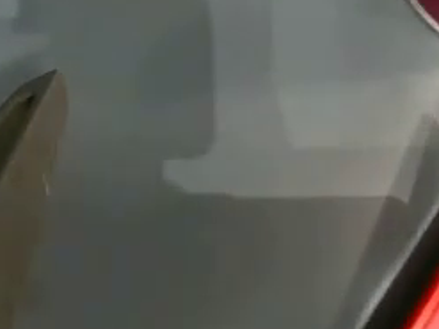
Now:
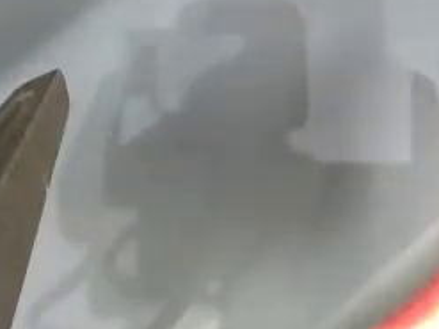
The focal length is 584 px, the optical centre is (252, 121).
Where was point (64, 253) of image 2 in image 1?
out of view
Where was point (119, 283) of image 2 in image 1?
out of view
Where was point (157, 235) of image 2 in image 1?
out of view
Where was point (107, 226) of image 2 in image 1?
out of view
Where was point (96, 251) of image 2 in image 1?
out of view
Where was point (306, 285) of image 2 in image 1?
out of view
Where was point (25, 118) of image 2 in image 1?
on the gripper
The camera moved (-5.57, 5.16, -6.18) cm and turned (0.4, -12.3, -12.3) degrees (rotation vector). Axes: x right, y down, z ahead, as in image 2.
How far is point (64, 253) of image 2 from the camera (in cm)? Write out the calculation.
Same point in image 1: out of view, so can't triangulate
Depth ~ 19.4 cm
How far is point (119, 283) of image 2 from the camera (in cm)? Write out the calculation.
Same point in image 1: out of view, so can't triangulate
Depth ~ 18.9 cm
